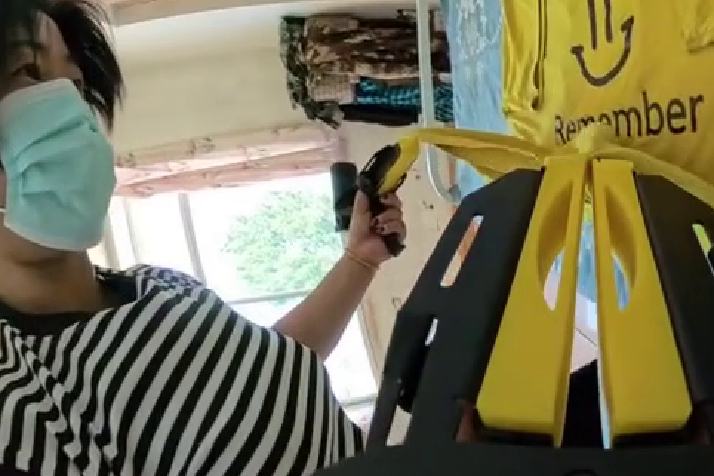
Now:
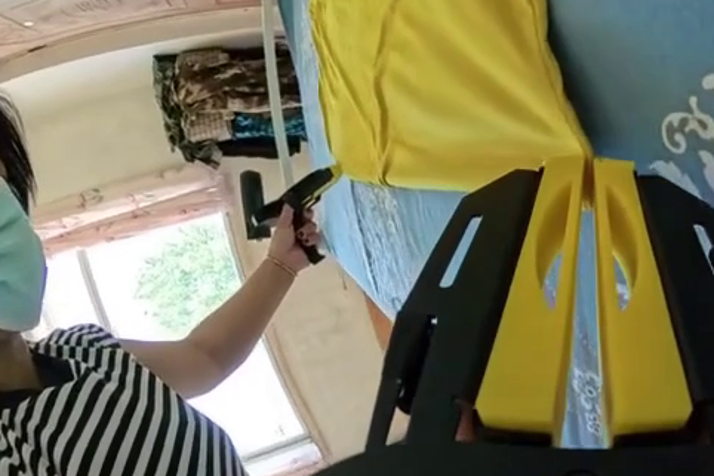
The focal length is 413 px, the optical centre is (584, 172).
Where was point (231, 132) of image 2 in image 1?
[354, 96]
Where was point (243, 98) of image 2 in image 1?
[371, 64]
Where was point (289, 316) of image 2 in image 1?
[387, 279]
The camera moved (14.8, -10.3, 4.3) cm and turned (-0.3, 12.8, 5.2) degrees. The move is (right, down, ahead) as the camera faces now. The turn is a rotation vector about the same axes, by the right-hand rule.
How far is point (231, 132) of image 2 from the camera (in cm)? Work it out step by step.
Same point in image 1: (354, 96)
Lens distortion: too large to triangulate
Depth by eye ≈ 210.6 cm
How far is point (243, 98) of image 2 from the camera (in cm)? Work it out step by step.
Same point in image 1: (371, 64)
Lens distortion: too large to triangulate
Depth by eye ≈ 192.1 cm
